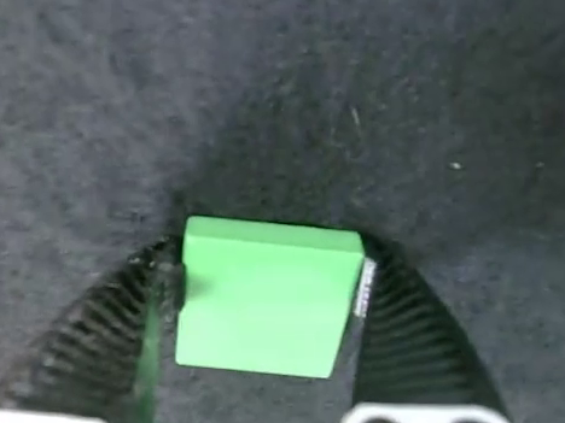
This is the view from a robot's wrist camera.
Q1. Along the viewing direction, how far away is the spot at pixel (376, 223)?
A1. About 4.7 inches.

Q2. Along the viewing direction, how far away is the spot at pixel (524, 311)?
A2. About 5.2 inches.

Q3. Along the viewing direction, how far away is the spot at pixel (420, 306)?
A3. About 4.1 inches.

